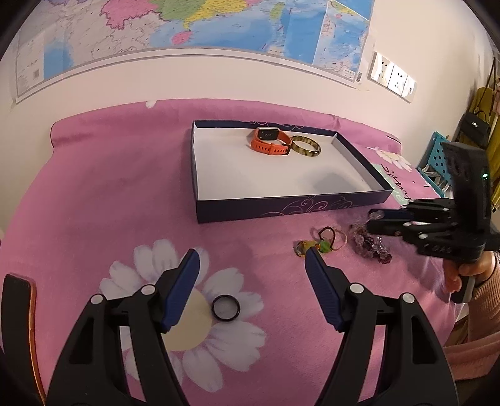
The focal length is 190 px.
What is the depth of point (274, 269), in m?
0.166
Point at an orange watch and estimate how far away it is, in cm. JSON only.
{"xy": [262, 134], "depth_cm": 32.1}
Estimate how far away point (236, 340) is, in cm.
11.6
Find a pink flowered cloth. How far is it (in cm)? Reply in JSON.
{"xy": [106, 216], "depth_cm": 16.7}
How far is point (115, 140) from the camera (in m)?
0.276
